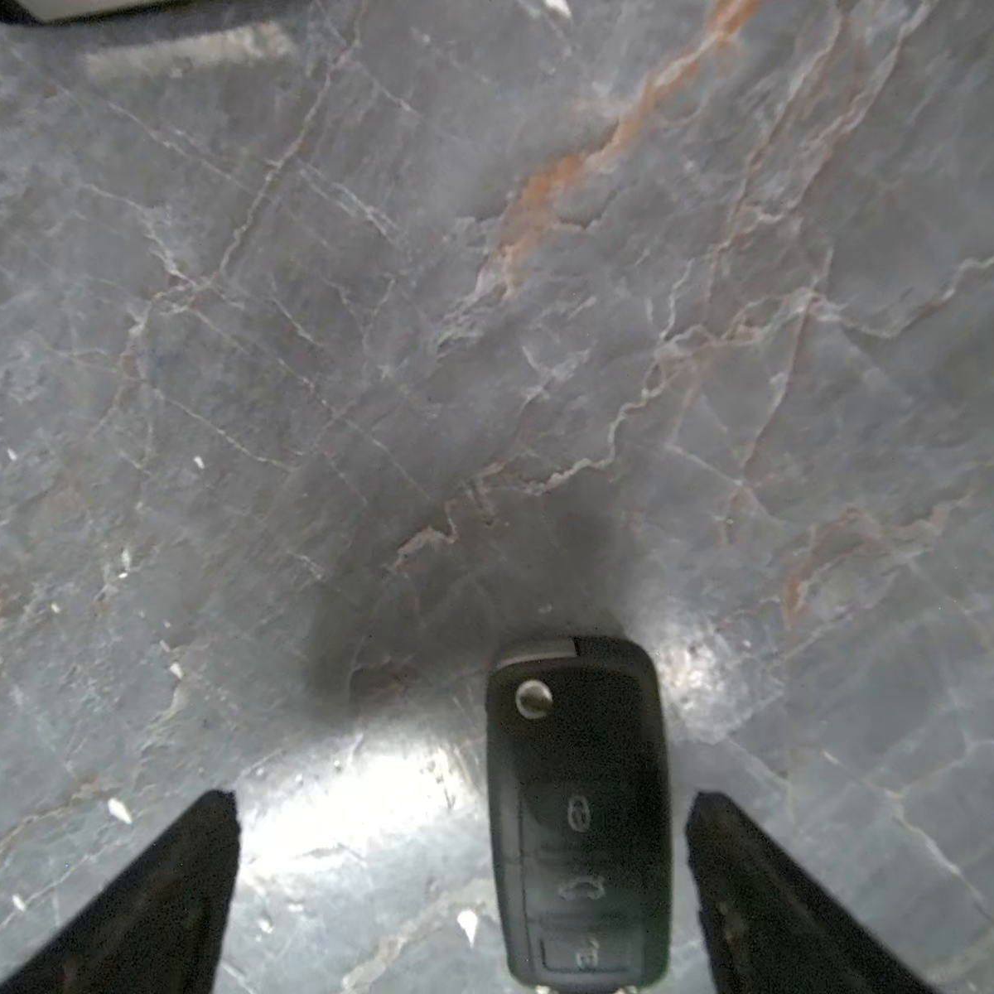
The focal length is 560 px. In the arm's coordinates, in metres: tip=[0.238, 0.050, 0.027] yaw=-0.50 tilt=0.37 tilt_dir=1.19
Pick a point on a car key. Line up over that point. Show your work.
Car key: pixel (581, 817)
Spot straight below the gripper: (476, 787)
Offset right in the picture ≈ 0.019 m
Offset up in the picture ≈ -0.003 m
Picture right, in the arm's axes = (cos(yaw), sin(yaw)) = (cos(-0.50), sin(-0.50)) = (0.878, -0.479)
Picture up, in the arm's axes = (-sin(yaw), cos(yaw)) = (0.479, 0.878)
Move = offset right * picture right + offset up * picture up = 0.019 * (0.878, -0.479) + (-0.003) * (0.479, 0.878) = (0.015, -0.012) m
Goal = tip + move = (0.238, 0.050) + (0.015, -0.012) = (0.253, 0.038) m
Length of the move = sqrt(0.015^2 + (-0.012)^2) = 0.019 m
Lined up before moving (within 0.02 m)? 0.019 < 0.02, so yes
